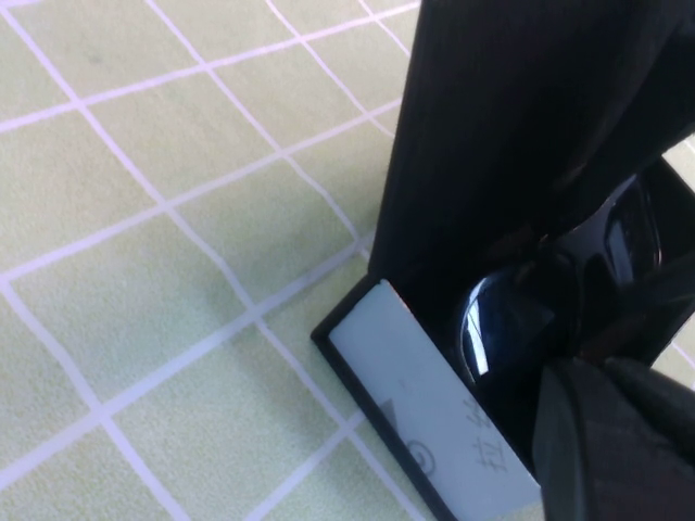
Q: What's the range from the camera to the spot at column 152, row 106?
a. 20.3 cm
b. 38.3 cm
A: a.
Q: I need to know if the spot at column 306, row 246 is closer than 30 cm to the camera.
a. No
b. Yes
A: b.
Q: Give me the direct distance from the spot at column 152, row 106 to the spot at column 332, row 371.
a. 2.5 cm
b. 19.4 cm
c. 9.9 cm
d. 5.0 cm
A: c.
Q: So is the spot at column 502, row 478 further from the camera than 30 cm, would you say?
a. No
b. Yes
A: a.
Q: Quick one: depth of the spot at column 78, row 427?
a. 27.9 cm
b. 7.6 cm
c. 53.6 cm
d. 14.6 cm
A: d.
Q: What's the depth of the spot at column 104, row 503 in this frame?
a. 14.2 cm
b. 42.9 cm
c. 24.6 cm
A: a.
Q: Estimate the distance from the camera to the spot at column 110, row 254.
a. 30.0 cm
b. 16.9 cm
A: b.
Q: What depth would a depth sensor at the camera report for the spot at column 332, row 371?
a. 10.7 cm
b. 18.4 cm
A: b.
